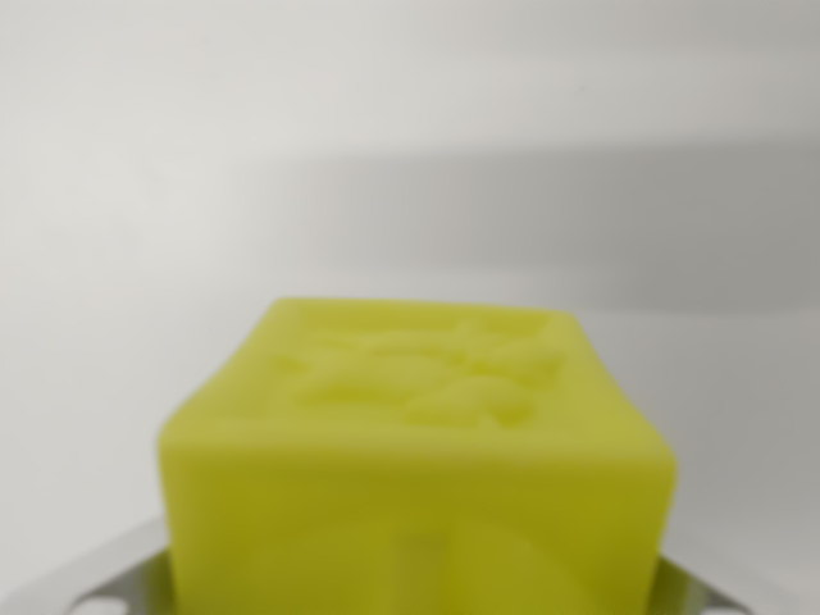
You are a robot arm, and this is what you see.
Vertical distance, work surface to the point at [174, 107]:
0.0 cm.
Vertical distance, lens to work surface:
24.4 cm.
